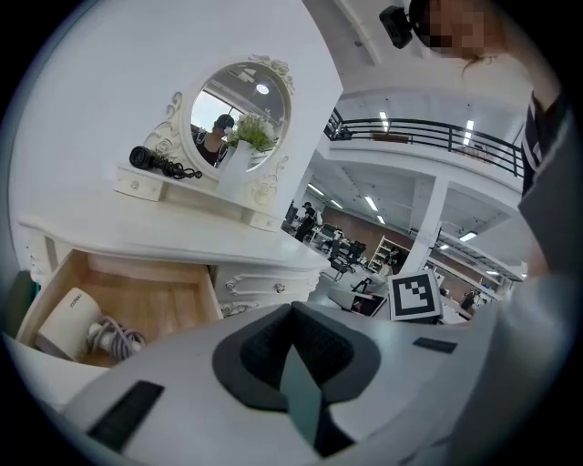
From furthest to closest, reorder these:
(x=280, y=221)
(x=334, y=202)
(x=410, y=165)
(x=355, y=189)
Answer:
1. (x=334, y=202)
2. (x=355, y=189)
3. (x=410, y=165)
4. (x=280, y=221)

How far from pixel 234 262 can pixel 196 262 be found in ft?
0.282

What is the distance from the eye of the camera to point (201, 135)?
1.453 feet

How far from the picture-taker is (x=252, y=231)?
22.46 inches

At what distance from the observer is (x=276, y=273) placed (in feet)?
1.326

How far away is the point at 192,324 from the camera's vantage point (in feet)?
0.697

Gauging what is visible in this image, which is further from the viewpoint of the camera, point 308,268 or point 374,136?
point 374,136

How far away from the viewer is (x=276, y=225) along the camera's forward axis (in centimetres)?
69.7

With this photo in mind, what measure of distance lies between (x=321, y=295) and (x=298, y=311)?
2107 mm

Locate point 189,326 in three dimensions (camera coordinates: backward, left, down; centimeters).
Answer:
(-20.6, 20.0, 19.3)

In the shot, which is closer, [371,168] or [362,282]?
[362,282]

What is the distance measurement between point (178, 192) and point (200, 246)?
359 mm

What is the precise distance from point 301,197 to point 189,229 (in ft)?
15.169

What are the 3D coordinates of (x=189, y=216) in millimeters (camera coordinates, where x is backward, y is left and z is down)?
(-401, 336, -48)

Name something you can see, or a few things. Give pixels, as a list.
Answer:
- dryer (68, 323)
- open drawer (154, 289)

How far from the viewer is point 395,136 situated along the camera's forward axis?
2.198m

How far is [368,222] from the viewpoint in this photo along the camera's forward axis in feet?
16.353

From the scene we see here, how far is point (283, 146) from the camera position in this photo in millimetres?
663
